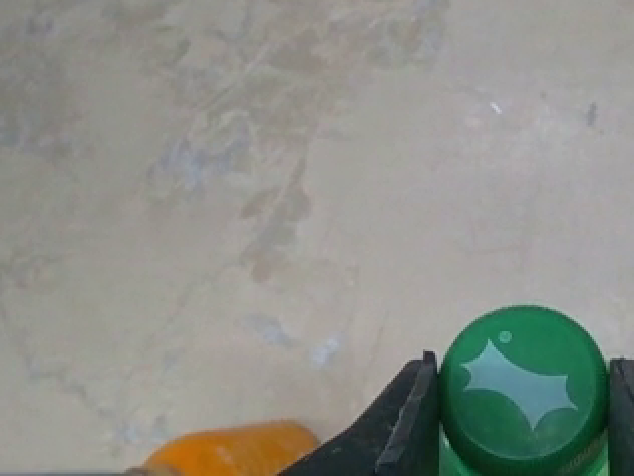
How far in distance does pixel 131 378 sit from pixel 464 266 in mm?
226

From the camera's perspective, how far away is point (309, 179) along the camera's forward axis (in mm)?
511

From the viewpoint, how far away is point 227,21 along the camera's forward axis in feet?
1.838

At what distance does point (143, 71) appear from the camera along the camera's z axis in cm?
59.4

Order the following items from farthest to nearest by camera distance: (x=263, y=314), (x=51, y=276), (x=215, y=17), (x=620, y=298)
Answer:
(x=51, y=276), (x=215, y=17), (x=263, y=314), (x=620, y=298)

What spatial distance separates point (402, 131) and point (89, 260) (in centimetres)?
22.9

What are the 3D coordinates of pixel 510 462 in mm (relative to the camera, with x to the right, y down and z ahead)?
(31, 36, 140)

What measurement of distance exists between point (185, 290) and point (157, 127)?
0.348 ft

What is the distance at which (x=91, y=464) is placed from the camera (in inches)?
22.68

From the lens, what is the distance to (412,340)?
0.463 m

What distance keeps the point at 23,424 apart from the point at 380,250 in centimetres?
27.2

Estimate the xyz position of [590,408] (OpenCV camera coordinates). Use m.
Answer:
(0.042, 0.027, 0.132)

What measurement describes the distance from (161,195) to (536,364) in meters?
0.452

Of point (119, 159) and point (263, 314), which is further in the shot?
point (119, 159)

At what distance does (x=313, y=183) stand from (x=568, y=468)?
37.8 centimetres

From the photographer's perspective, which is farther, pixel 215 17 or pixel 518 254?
pixel 215 17

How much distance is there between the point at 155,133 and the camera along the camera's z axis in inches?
22.87

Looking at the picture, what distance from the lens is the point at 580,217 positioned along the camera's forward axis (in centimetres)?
41.7

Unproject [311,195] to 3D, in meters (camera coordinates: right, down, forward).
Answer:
(-0.001, -0.024, 0.509)

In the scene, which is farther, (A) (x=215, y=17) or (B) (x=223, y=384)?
(A) (x=215, y=17)

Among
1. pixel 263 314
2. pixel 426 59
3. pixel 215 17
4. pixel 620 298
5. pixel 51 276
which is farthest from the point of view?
pixel 51 276

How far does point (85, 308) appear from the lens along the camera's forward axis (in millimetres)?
595

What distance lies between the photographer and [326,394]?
48.9cm
